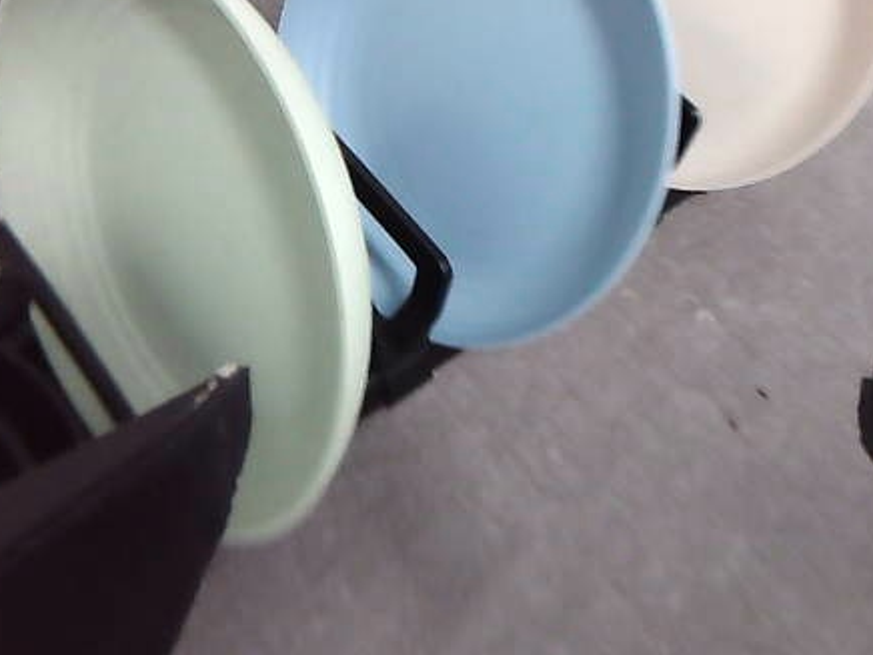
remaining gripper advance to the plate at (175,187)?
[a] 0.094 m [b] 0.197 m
b

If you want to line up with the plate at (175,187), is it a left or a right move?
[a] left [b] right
a

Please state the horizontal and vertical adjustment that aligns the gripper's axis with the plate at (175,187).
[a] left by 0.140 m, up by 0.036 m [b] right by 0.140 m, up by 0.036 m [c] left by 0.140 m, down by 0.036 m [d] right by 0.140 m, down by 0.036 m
c

